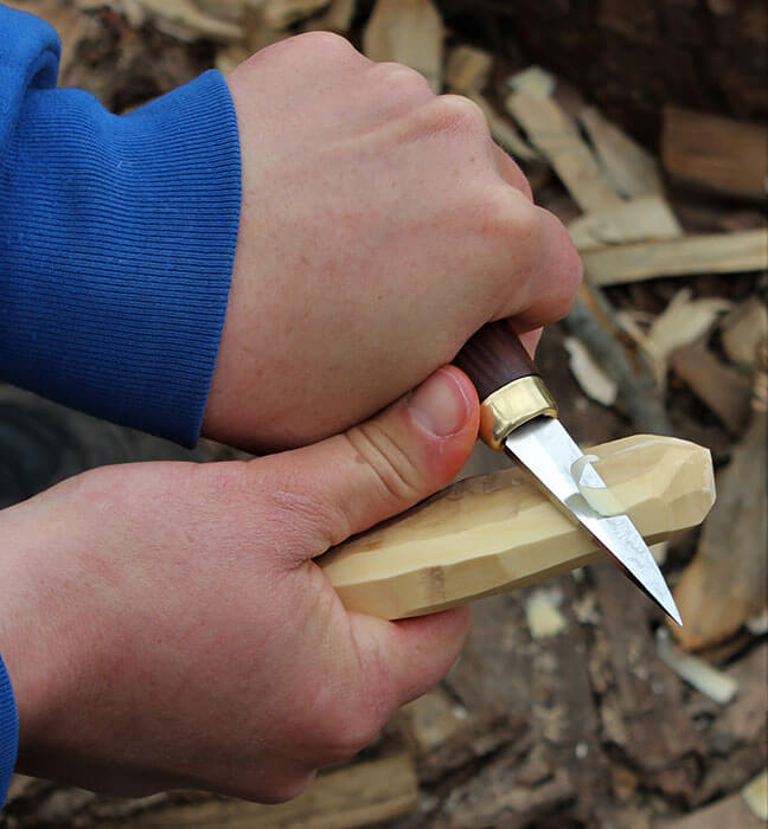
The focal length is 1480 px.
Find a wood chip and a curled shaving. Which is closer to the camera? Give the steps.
Wood chip: at (311, 805), depth: about 54.2 cm
Curled shaving: at (595, 493), depth: about 39.4 cm
Comparison: 39.4 < 54.2
Closer to the camera: curled shaving
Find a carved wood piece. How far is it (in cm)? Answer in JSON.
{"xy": [513, 531], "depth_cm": 40.5}
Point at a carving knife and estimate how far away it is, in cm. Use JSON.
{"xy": [549, 448], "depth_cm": 40.3}
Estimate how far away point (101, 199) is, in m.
0.389
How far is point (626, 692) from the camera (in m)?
0.617
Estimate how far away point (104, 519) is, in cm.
38.7
